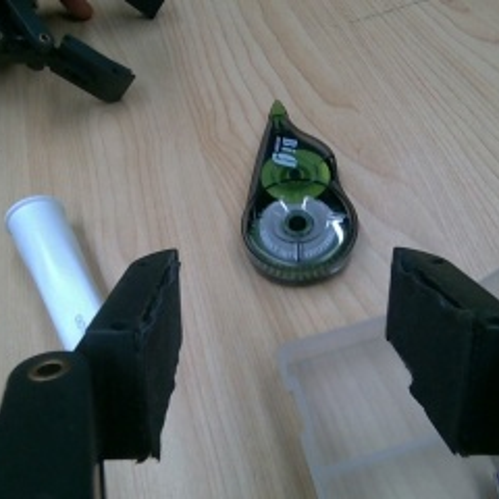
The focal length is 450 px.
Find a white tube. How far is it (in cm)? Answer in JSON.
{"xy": [55, 269], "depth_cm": 18.1}
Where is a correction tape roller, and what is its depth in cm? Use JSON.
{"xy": [296, 204], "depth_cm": 19.4}
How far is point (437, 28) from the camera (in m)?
0.266
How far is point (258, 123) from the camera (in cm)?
24.1
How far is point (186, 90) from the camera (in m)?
0.261
